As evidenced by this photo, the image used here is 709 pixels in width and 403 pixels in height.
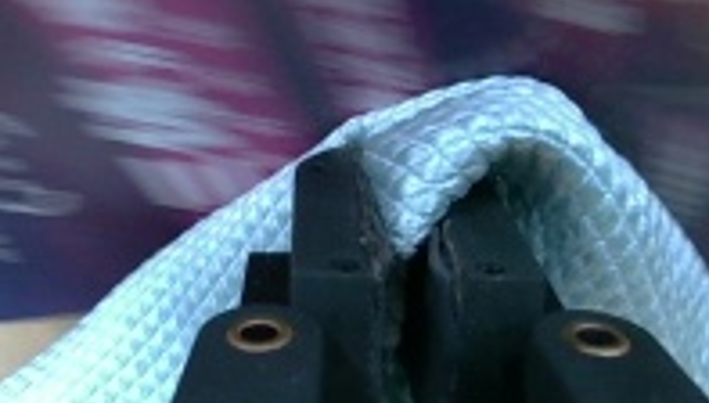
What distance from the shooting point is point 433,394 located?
3.34 inches

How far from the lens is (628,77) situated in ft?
0.426

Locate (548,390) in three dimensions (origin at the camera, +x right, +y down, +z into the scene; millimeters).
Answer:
(16, 16, 68)

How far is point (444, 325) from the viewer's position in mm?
81

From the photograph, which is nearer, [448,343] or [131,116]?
[448,343]

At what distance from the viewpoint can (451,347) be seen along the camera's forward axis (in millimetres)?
78

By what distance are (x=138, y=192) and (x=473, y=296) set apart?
0.306 ft

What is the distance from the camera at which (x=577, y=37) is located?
115mm

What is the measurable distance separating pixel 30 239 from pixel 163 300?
0.225 feet

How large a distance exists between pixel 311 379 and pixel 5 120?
3.78 inches

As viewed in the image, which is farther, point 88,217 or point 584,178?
point 88,217

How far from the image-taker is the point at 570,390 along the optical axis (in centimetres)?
6.4

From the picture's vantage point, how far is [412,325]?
0.311 ft

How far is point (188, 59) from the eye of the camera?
0.411ft

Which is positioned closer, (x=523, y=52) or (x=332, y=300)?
(x=332, y=300)

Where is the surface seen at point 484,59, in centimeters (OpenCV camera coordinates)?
(1.9, -2.1, 11.6)

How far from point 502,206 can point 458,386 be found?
0.025 m
